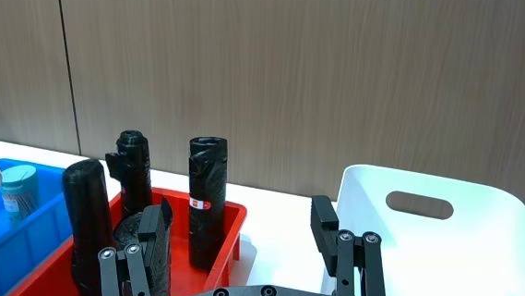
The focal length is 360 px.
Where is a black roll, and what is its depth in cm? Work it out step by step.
Location: (207, 150)
Edge pixels: (208, 137), (208, 269)
Size in pixels = 269 - 137 = 132 px
Actual size ≈ 16.4 cm
Distance = focal length × actual size / size in pixels = 360 × 16.4 / 132 = 44.7 cm
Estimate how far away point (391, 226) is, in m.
0.492
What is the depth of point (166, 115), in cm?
65.9
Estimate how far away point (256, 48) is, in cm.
57.2
